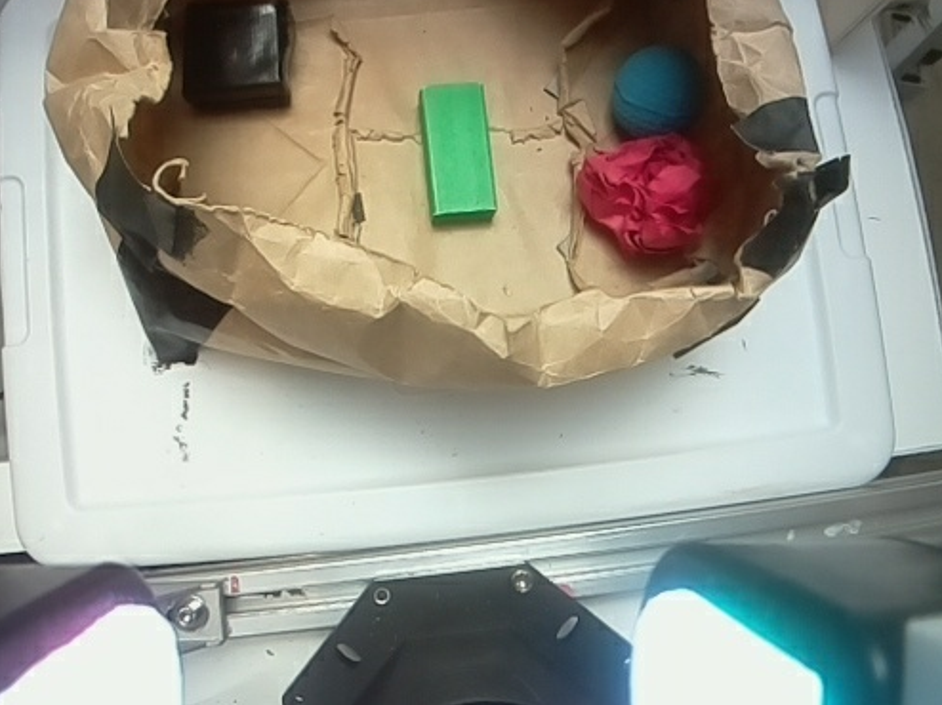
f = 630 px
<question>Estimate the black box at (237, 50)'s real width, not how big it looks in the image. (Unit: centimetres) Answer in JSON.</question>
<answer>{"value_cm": 5.0}</answer>
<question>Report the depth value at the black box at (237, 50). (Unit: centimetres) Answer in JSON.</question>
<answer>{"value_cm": 28.2}</answer>
